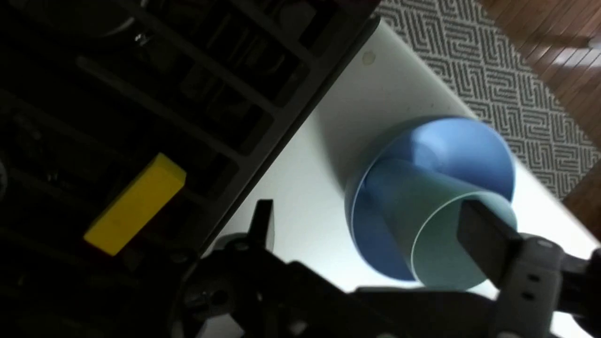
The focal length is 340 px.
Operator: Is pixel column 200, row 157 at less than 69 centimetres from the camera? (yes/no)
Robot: Yes.
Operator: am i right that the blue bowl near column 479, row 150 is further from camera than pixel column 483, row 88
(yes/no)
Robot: No.
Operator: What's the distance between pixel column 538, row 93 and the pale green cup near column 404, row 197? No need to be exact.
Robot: ~151 centimetres.
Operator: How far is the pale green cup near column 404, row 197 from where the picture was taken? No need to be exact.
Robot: ~28 centimetres.
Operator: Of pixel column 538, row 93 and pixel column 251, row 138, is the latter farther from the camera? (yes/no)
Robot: No.
